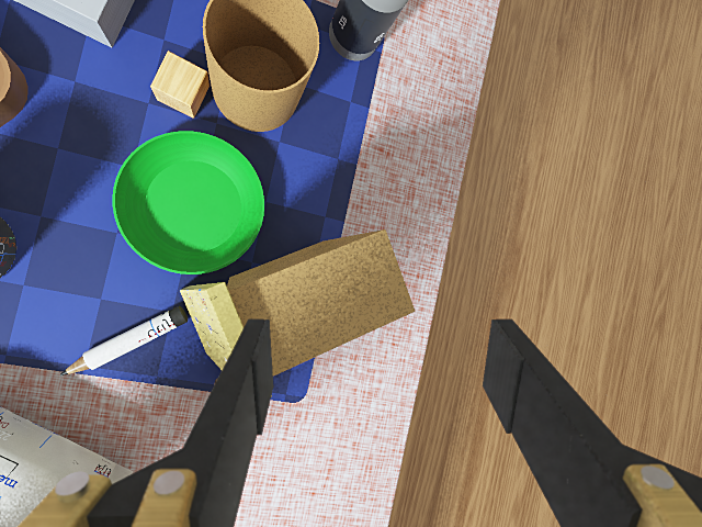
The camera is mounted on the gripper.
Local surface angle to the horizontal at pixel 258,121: 89°
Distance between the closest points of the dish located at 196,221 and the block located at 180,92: 20 millimeters
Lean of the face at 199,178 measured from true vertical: 90°
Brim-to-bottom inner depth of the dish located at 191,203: 26 millimeters
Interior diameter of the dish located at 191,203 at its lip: 117 millimeters
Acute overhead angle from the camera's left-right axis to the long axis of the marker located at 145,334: 26°
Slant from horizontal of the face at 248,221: 49°
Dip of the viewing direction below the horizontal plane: 75°
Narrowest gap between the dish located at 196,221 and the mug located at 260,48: 25 millimeters
